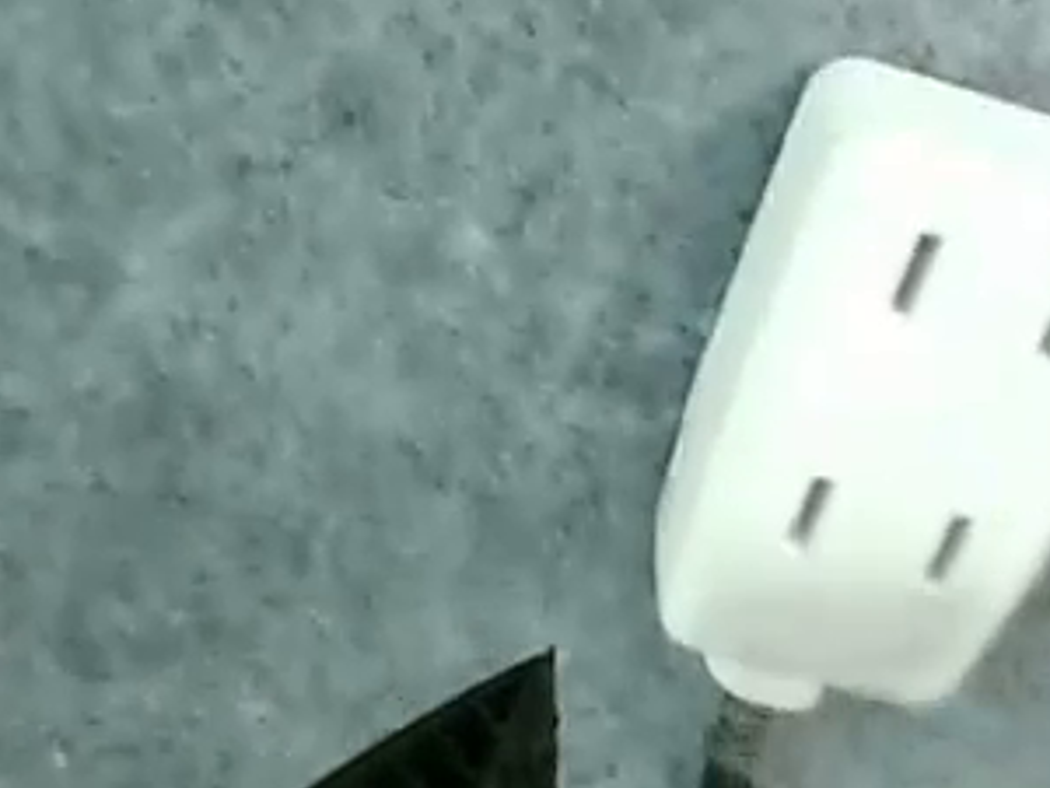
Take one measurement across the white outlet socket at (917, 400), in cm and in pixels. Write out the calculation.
Actual size ≈ 5.8 cm
Endpoints: (799, 710), (1030, 108)
Size in the image = √((1030 − 799)² + (710 − 108)²) = 645 px
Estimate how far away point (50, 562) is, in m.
0.149
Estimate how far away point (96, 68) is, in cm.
12.7
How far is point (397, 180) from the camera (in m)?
0.132
